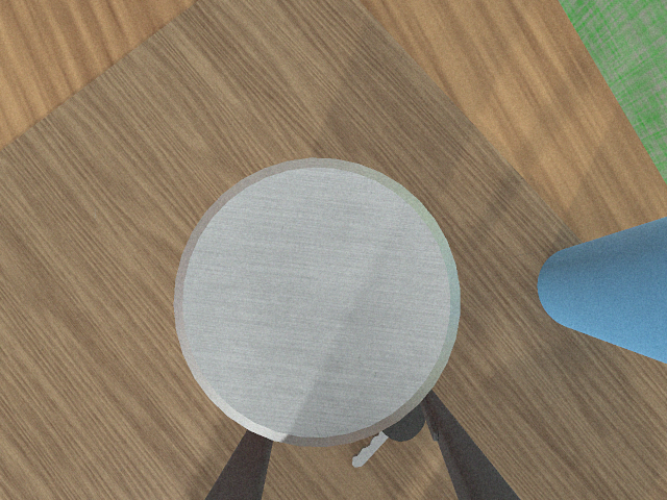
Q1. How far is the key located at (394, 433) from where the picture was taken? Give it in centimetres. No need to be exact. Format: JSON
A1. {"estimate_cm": 18}

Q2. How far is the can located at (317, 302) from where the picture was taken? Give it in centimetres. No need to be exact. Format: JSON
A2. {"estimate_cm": 8}

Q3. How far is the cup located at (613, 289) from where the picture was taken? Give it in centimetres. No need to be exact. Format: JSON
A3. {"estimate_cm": 13}

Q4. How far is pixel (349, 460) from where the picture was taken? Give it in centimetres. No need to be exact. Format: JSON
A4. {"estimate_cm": 18}

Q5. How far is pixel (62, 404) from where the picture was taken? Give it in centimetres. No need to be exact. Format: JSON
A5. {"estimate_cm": 19}

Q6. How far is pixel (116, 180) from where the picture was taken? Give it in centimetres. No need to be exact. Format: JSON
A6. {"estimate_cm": 20}

